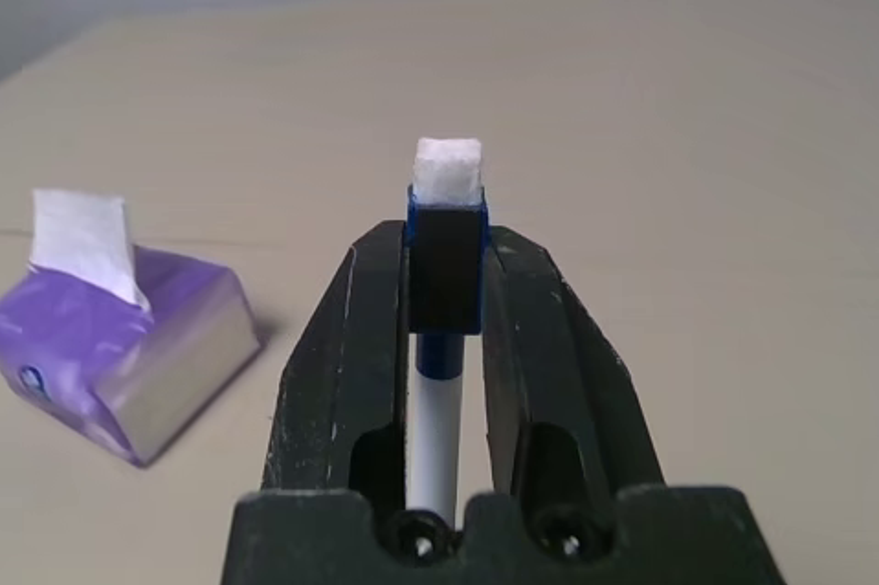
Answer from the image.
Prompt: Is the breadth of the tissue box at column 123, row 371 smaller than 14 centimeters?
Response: yes

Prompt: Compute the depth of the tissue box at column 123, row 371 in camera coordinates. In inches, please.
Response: 13.9

